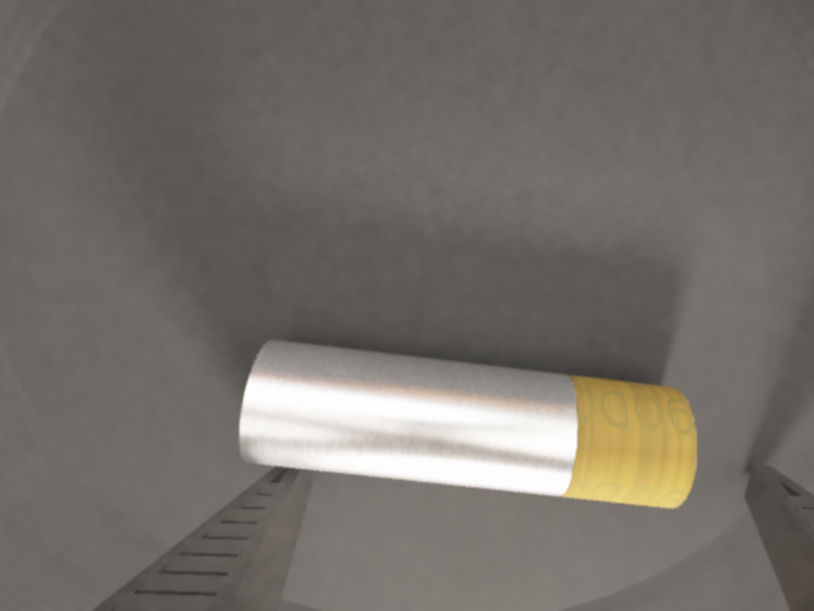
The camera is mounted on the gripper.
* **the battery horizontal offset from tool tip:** 11 mm to the left
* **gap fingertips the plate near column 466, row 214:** 52 mm
